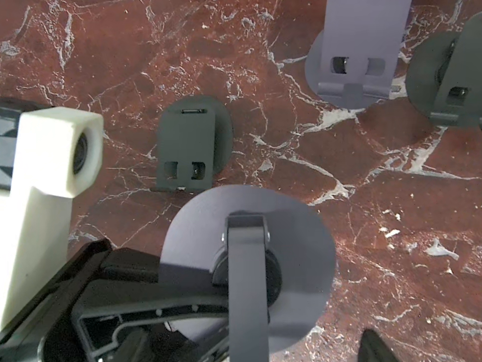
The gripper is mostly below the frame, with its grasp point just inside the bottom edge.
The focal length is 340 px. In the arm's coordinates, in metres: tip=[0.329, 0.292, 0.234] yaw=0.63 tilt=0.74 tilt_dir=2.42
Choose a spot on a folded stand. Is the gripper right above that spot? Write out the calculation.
Folded stand: pixel (190, 142)
Spot straight below the gripper: (298, 281)
Gap right in the image ≈ -0.100 m
Gap up in the image ≈ 0.119 m
Image right, in the arm's axes = (cos(yaw), sin(yaw)) = (cos(0.63), sin(0.63)) = (0.808, 0.589)
Image up, in the arm's axes = (-sin(yaw), cos(yaw)) = (-0.589, 0.808)
Move = gap right × image right + gap up × image up = -0.100 × (0.808, 0.589) + 0.119 × (-0.589, 0.808) = (-0.151, 0.037) m
New position = tip + move = (0.329, 0.292) + (-0.151, 0.037) = (0.178, 0.329) m
Length of the move = √((-0.151)² + 0.037²) = 0.155 m
Lined up (within 0.02 m)? 0.155 ≥ 0.02, so no
